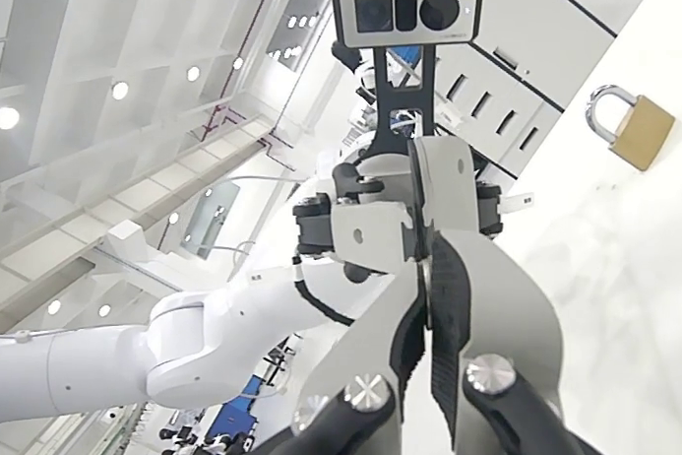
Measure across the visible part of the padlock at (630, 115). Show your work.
Physical span ~ 3.8 cm
Edge pixels: (610, 146), (643, 97)
Apparent span = sqrt((643 - 610)**2 + (146 - 97)**2) = 59 px
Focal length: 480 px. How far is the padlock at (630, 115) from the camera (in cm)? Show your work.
Distance from the camera = focal length * physical span / apparent span = 480 * 3.8 / 59 = 30.9 cm
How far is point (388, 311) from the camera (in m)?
0.111
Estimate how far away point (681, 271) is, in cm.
24.2
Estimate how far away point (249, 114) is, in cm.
551.6
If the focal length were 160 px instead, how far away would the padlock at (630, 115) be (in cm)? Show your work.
Distance from the camera = focal length * physical span / apparent span = 160 * 3.8 / 59 = 10.3 cm
